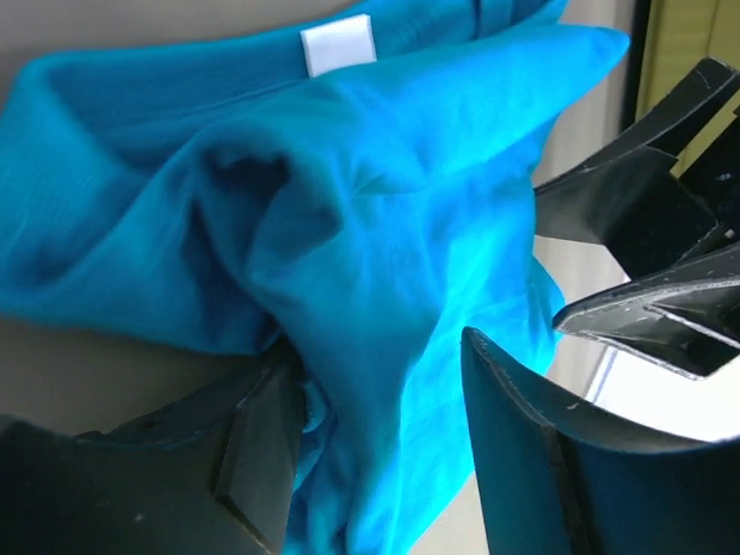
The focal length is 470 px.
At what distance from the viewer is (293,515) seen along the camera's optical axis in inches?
5.35

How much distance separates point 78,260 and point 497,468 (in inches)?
3.70

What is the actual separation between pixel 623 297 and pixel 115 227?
0.172 metres

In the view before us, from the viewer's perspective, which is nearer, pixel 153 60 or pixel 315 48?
pixel 153 60

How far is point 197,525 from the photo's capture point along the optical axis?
6.7 centimetres

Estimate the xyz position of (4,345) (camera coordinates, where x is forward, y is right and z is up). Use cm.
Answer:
(8.5, -6.6, -1.2)

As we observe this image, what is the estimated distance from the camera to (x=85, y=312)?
0.089 metres

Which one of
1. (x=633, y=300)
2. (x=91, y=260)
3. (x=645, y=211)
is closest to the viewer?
(x=91, y=260)

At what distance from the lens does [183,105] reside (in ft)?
0.325

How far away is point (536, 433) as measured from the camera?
0.074 m

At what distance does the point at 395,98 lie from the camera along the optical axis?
0.345ft

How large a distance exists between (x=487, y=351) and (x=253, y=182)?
0.233 feet

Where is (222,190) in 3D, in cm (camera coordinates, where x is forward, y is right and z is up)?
(9.6, -3.0, 1.8)

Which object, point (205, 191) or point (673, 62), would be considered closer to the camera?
point (205, 191)

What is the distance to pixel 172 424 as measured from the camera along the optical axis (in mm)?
75

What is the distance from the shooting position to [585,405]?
8.5 cm

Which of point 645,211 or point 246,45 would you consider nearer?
point 246,45

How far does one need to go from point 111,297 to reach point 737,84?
0.851 feet

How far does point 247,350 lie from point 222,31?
0.245 ft

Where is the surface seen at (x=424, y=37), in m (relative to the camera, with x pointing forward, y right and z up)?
(0.159, 0.019, 0.082)

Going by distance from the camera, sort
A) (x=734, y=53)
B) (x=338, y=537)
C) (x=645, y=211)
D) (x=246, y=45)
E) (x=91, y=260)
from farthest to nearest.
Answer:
(x=734, y=53), (x=645, y=211), (x=338, y=537), (x=246, y=45), (x=91, y=260)

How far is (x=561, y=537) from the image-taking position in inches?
2.62

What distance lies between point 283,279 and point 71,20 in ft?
0.195
